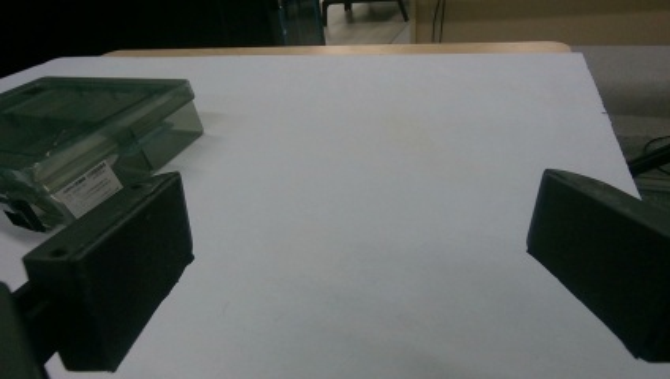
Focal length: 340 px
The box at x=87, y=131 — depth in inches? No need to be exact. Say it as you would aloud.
Nine inches
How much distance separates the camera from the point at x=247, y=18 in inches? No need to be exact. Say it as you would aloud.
Fifty-seven inches
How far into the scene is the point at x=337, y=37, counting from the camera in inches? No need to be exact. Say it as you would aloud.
One hundred sixteen inches
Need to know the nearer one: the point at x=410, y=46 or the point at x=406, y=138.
The point at x=406, y=138
